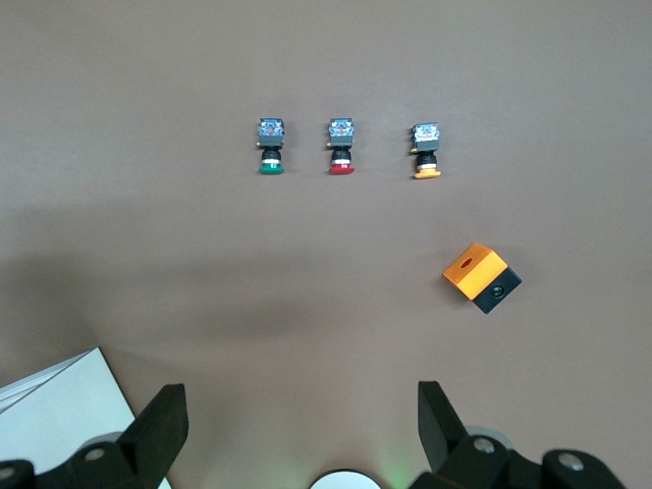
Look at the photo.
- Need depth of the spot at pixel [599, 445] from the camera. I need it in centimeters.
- ~68.1 centimeters.
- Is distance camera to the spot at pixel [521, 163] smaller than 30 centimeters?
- Nope.
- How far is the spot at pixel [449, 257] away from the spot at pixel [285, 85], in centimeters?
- ~36.9 centimeters.
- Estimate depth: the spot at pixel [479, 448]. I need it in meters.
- ~0.103 meters.
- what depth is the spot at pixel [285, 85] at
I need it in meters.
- ~0.592 meters.
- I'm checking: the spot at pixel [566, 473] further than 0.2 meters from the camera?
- Nope.
